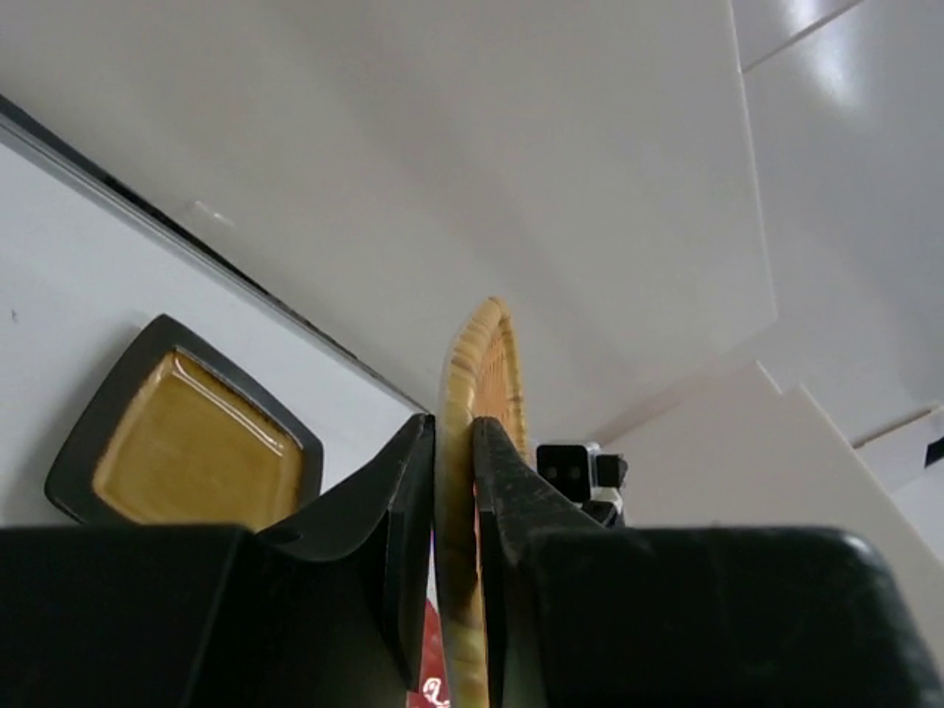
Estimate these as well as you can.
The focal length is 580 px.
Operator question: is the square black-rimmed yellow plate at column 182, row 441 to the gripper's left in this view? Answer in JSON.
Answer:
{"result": true}
